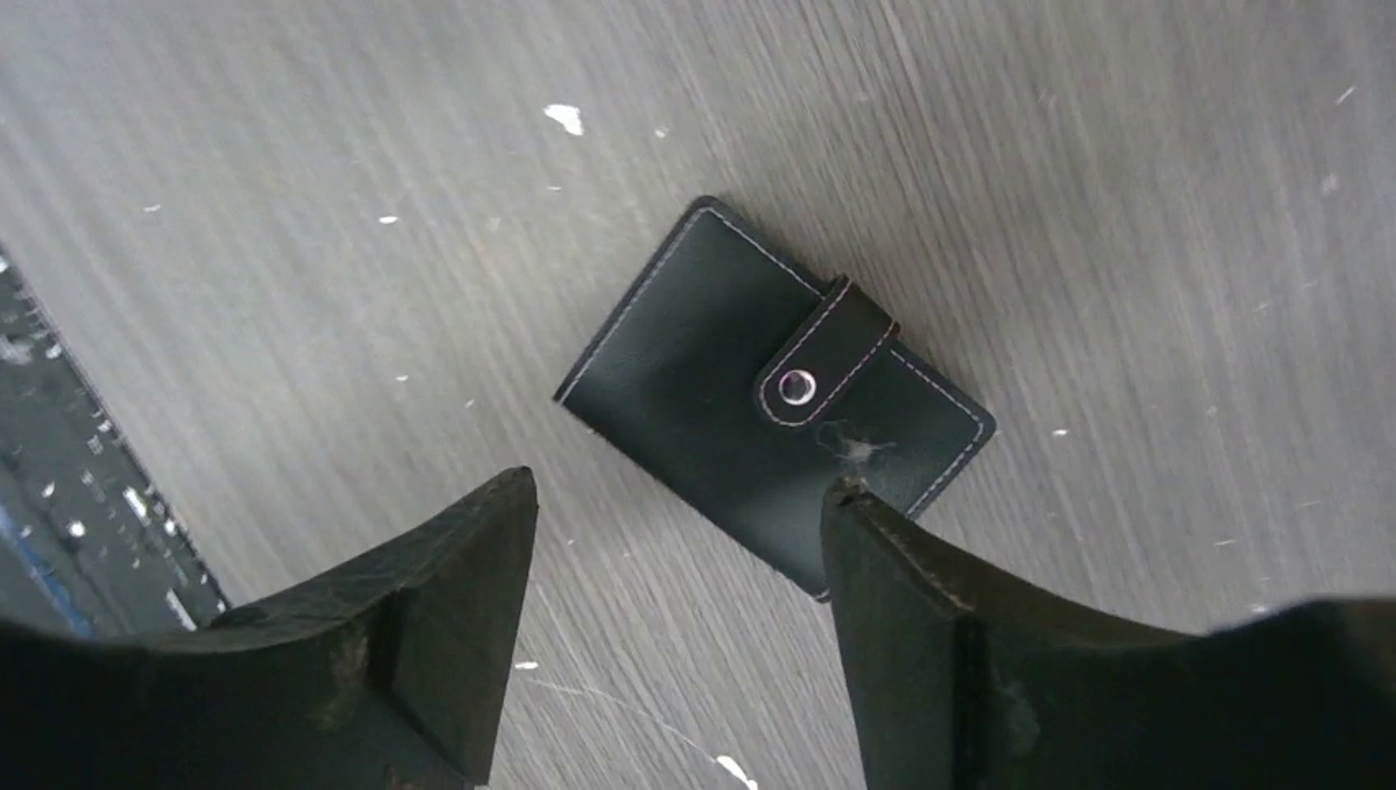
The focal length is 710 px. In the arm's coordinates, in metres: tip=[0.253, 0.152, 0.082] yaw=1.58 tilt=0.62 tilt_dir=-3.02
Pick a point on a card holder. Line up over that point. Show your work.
Card holder: pixel (748, 379)
Spot straight below the gripper: (692, 419)
Gap right in the image ≈ 0.016 m
Gap up in the image ≈ 0.012 m
Image right, in the arm's axes = (cos(yaw), sin(yaw)) = (cos(1.58), sin(1.58)) = (-0.009, 1.000)
Image up, in the arm's axes = (-sin(yaw), cos(yaw)) = (-1.000, -0.009)
Move = gap right * image right + gap up * image up = 0.016 * (-0.009, 1.000) + 0.012 * (-1.000, -0.009) = (-0.012, 0.016) m
Target = tip + move = (0.253, 0.152) + (-0.012, 0.016) = (0.241, 0.168) m
Length of the move = sqrt((-0.012)^2 + 0.016^2) = 0.02000 m
Lined up already (within 0.02 m)? 0.02000 >= 0.02, so no
